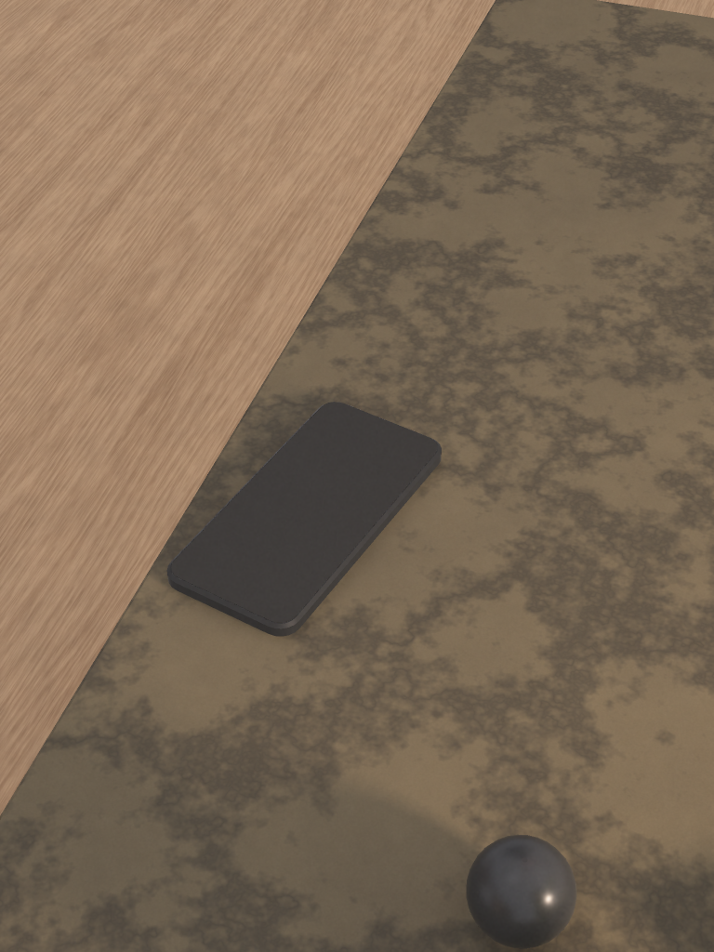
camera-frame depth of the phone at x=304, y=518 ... 73.8 centimetres
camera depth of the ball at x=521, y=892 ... 56.2 centimetres
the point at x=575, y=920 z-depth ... 59.5 centimetres
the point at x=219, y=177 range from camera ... 259.6 centimetres
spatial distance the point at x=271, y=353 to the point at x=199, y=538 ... 154.9 centimetres
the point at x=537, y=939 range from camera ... 56.7 centimetres
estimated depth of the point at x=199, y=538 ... 72.9 centimetres
